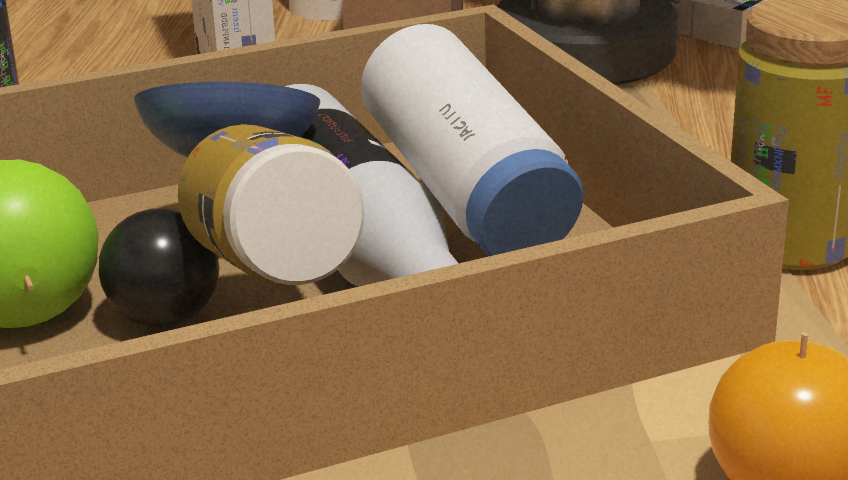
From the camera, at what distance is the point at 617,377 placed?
0.671m

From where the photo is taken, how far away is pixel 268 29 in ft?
3.200

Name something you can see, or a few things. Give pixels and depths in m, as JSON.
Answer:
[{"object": "ball", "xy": [156, 269], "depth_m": 0.690}]

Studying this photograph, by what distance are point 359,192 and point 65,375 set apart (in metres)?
0.148

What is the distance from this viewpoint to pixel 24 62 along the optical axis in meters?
1.060

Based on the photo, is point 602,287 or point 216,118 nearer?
point 602,287

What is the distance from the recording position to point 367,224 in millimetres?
711

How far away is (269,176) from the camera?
2.031 ft

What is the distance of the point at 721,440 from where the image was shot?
0.580m

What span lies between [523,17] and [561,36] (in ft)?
0.141

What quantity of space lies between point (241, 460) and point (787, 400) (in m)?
0.216

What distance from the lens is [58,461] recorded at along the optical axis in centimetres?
57.3

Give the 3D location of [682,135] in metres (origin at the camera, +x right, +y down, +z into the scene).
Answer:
(0.126, -0.051, 0.732)

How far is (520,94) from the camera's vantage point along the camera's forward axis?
878 mm

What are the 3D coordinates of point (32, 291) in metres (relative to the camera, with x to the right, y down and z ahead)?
(-0.180, 0.024, 0.692)

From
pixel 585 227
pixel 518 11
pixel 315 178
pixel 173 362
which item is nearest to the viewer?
pixel 173 362

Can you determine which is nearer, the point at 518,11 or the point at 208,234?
the point at 208,234

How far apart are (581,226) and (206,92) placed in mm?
217
